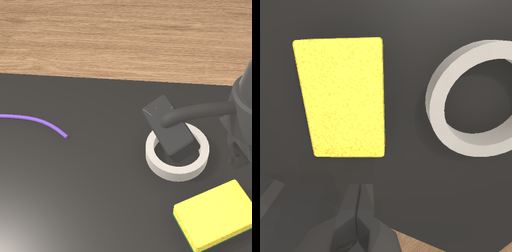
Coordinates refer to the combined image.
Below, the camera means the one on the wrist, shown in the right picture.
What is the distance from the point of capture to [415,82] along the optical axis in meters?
0.191

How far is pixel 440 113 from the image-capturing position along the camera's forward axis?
0.177m

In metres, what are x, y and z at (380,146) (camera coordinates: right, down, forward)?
(-0.005, 0.019, 0.186)

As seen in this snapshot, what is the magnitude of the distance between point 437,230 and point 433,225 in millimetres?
12

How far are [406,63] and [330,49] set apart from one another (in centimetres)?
6.8

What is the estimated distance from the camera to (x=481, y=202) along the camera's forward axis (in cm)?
25.0

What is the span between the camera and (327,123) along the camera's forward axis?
177mm

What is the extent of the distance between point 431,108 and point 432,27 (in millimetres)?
67

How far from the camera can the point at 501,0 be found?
0.162 meters

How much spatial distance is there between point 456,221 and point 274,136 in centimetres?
24.1

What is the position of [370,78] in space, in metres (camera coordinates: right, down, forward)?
(-0.012, -0.037, 0.160)

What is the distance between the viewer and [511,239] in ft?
0.901

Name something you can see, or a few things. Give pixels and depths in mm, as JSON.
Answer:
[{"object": "sponge", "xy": [343, 95], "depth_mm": 166}]

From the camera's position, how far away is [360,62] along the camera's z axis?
155mm

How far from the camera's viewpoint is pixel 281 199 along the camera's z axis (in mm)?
568
